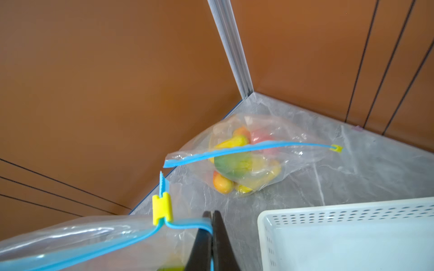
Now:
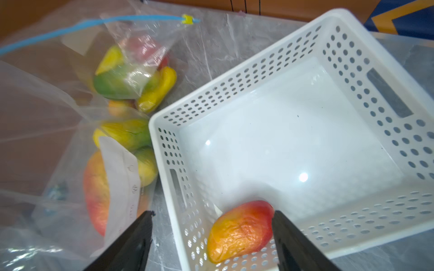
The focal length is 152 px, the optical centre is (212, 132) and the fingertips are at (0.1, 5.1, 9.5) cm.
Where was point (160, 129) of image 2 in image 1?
[265, 227]
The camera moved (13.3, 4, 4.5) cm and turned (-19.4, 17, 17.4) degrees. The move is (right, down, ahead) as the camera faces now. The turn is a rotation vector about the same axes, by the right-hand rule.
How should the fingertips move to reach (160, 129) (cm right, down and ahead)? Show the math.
In image 1: (265, 227)
Lens distortion: small
Corrected for the turn = (265, 227) rotated by (19.4, -17, -17.4) degrees = (229, 153)
Shift in x = 229 - 160 = 69 px
Pixels from centre = 229 - 212 = 17 px
Depth = (focal length * move right - pixels from centre * move ahead) / shift = (152 * 13.3 - 17 * 4.5) / 69 = (2021.6 - 76.5) / 69 = 1945.1 / 69 = 28.2 cm
Right of the camera = (x - centre x) * depth / focal length = (160 - 212) * 28.2 / 152 = -9.6 cm
Down from the camera = (y - centre y) * depth / focal length = (129 - 132) * 28.2 / 152 = -0.6 cm
Offset = (right, down, depth) - fingertips = (-9.6, -0.6, 28.2) - (0.1, 5.1, 9.5) = (-9.7, -5.7, 18.7) cm
Between the fingers? no
